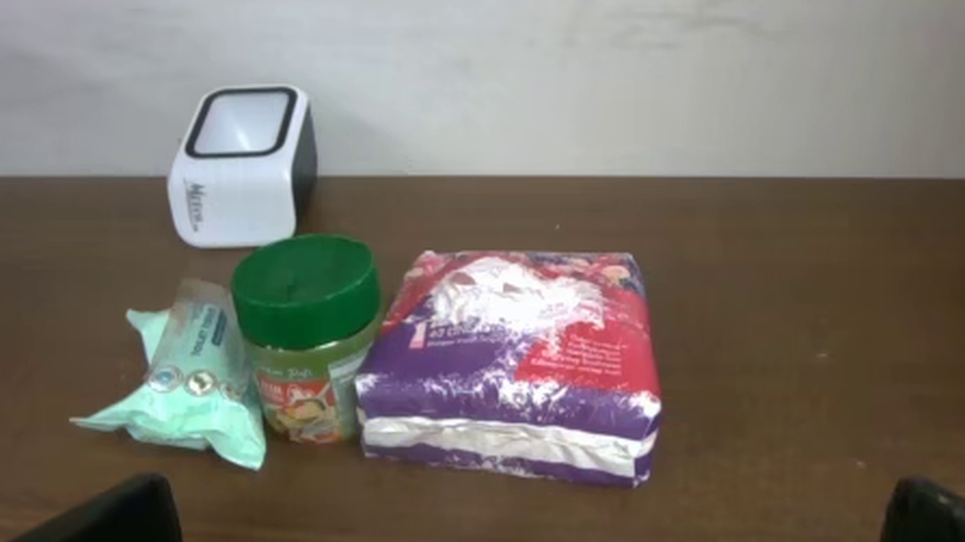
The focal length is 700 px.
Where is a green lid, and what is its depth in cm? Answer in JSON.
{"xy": [305, 288], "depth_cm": 31.0}
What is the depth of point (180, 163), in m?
0.507
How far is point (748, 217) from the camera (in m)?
0.553
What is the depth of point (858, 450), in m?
0.334
